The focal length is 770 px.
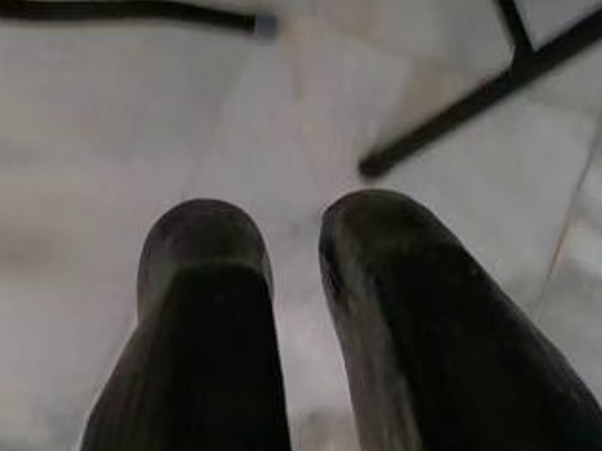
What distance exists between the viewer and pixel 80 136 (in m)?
0.682

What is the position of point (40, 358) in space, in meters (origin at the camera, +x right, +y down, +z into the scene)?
(-0.227, 0.117, 0.643)

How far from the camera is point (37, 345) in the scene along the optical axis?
645mm

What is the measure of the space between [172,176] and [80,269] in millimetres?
116

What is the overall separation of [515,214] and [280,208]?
204 mm

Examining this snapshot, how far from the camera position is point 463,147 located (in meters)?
0.695

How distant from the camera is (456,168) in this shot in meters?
0.693

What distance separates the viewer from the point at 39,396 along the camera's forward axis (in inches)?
25.13

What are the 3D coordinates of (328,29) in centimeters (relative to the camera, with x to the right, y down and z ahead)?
(2.3, -18.1, 71.5)

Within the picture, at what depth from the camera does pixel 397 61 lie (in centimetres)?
71.0

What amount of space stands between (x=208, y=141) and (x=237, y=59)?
8.3 cm

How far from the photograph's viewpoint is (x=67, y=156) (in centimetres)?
67.8

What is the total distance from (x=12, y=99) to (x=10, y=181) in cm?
7.9

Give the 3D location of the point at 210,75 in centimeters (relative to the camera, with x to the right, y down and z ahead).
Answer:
(-8.5, -13.8, 69.9)

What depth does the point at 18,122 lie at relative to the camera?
0.683 m

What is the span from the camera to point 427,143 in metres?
0.623
